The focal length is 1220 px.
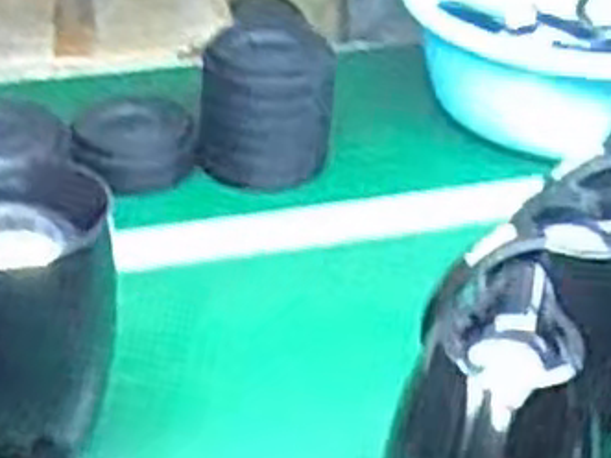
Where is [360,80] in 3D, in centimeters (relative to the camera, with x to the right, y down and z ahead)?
(5.9, -15.9, 130.9)

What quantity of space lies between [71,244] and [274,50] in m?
0.43

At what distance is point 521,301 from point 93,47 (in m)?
1.13

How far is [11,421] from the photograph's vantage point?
802 mm

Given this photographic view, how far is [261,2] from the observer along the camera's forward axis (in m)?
2.77

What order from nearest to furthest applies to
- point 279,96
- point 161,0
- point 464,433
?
point 464,433 → point 279,96 → point 161,0

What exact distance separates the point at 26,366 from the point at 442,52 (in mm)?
656

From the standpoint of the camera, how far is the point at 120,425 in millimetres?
983

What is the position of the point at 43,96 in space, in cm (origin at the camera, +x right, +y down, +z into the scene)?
(-25.7, -12.9, 119.8)

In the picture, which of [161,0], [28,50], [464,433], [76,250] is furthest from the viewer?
[161,0]

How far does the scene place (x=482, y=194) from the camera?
1181 mm

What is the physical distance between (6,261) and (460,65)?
26.38 inches

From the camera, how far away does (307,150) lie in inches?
45.31

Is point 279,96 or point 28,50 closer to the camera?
point 279,96

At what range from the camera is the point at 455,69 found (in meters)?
1.29

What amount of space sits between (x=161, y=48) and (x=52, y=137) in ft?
2.05

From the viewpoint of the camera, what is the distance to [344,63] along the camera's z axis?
1310mm

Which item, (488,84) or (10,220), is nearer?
(10,220)

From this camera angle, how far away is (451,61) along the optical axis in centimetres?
129.2

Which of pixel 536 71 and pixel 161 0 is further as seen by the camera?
pixel 161 0

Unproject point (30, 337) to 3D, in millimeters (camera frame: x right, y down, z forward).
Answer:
(-177, 69, 783)

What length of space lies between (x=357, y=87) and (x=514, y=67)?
16.7 centimetres

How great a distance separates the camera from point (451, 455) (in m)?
0.64
